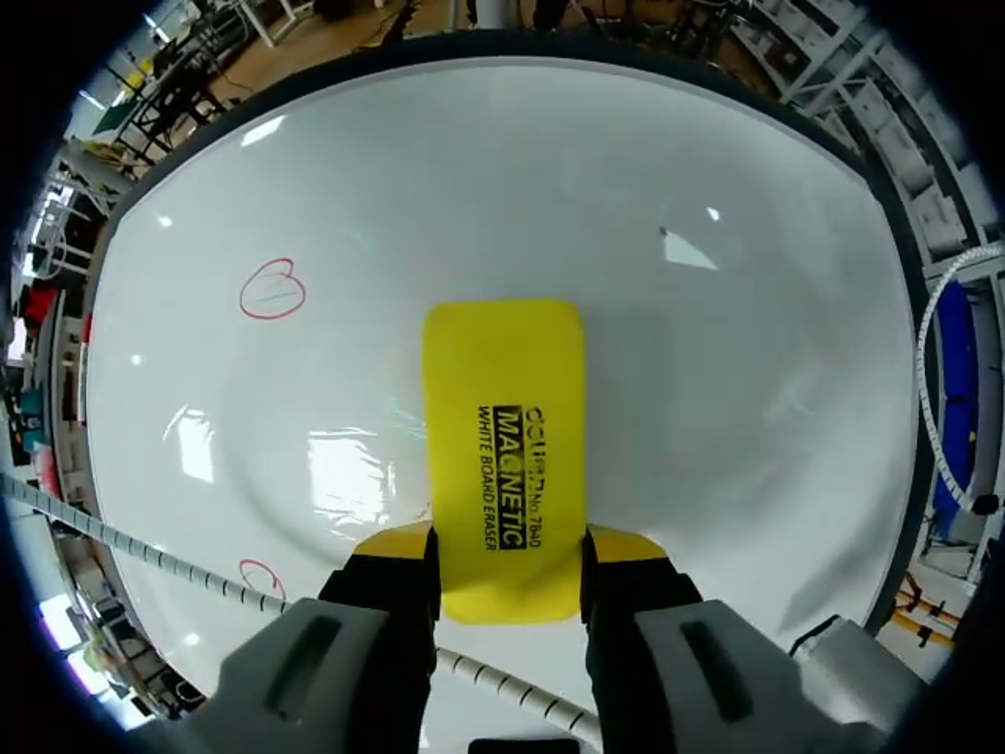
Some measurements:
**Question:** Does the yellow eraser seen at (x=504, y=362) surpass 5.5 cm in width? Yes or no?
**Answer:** No.

